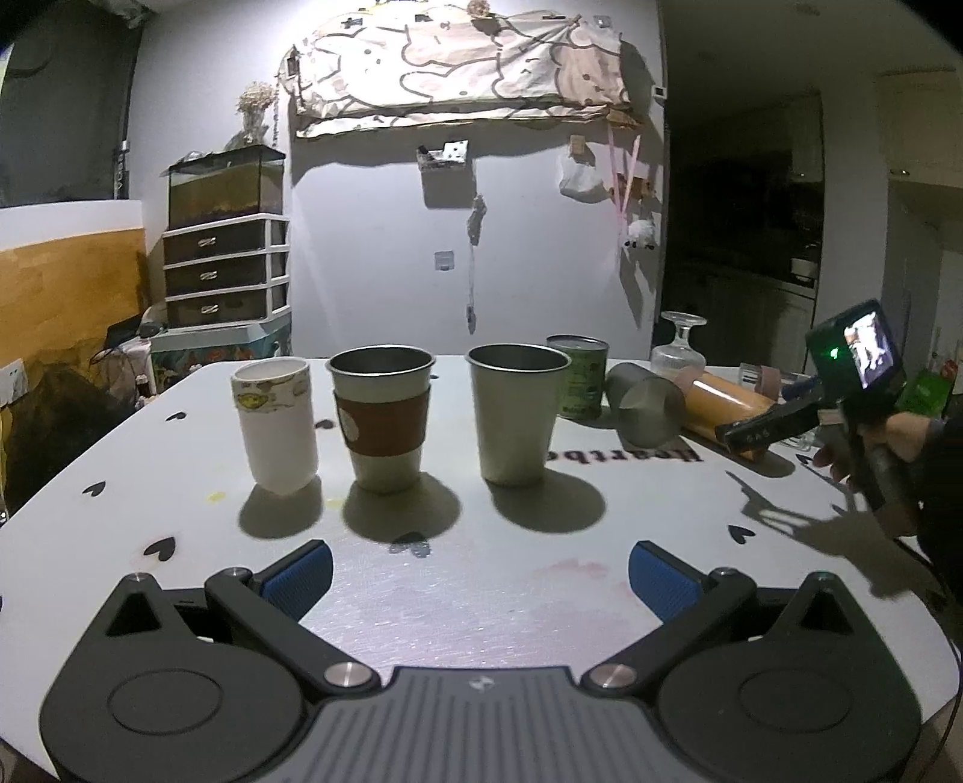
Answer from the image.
### Would panning the wrist camera slightly left bring the white cup at (x=277, y=434) nearer the image centre?
yes

### If the plain metal cup at (x=518, y=413) were moved to the other side of the white cup at (x=277, y=434), which way would it travel in the picture, left or right?
left

